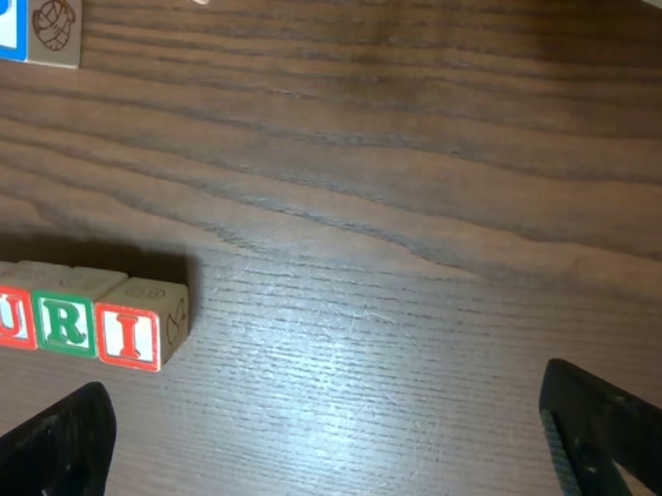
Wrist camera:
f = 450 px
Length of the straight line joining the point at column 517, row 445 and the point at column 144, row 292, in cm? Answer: about 19.0 cm
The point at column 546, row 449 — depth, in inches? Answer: about 8.5 in
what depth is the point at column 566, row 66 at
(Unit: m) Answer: about 0.165 m
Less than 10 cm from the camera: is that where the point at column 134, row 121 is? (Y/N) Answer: N
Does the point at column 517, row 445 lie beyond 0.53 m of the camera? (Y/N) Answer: N
